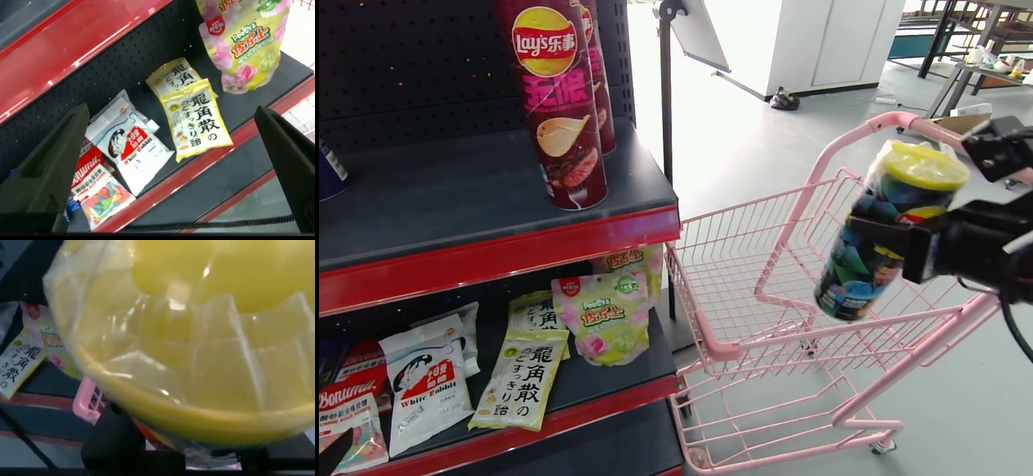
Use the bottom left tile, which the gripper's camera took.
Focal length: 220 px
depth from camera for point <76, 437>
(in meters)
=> In camera coordinates, point <76, 437> has a depth of 0.914 meters.
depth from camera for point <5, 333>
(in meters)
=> In camera coordinates, point <5, 333> has a depth of 0.688 meters.
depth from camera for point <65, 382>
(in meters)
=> In camera coordinates, point <65, 382> has a depth of 0.602 meters.
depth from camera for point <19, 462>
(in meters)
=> In camera coordinates, point <19, 462> has a depth of 1.002 meters.
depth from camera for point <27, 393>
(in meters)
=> In camera coordinates, point <27, 393> has a depth of 0.598 meters.
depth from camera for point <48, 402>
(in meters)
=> In camera coordinates, point <48, 402> has a depth of 0.582 meters.
